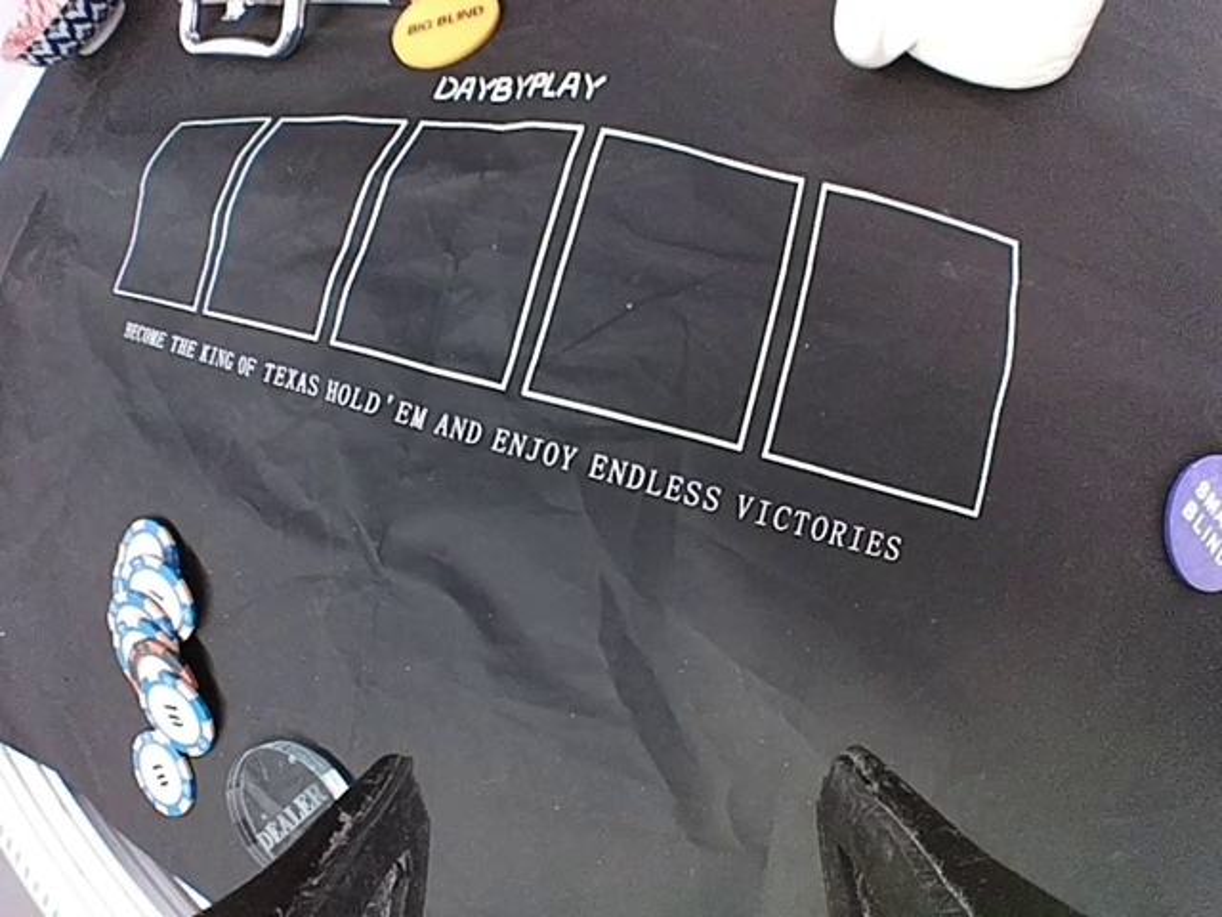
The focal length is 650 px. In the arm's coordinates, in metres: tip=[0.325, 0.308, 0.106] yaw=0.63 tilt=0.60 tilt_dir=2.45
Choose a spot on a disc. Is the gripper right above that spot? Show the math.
Disc: pixel (163, 772)
Where the gripper would land: (675, 673)
Gap right in the picture: about -0.218 m
Gap up in the picture: about -0.064 m
Picture right, in the arm's axes = (cos(yaw), sin(yaw)) = (cos(0.63), sin(0.63)) = (0.808, 0.589)
Picture up, in the arm's axes = (-sin(yaw), cos(yaw)) = (-0.589, 0.808)
Move = gap right * picture right + gap up * picture up = -0.218 * (0.808, 0.589) + (-0.064) * (-0.589, 0.808) = (-0.138, -0.180) m
Goal = tip + move = (0.325, 0.308) + (-0.138, -0.180) = (0.187, 0.128) m
Distance to move = sqrt((-0.138)^2 + (-0.180)^2) = 0.227 m
Lined up (within 0.02 m)? 0.227 >= 0.02, so no
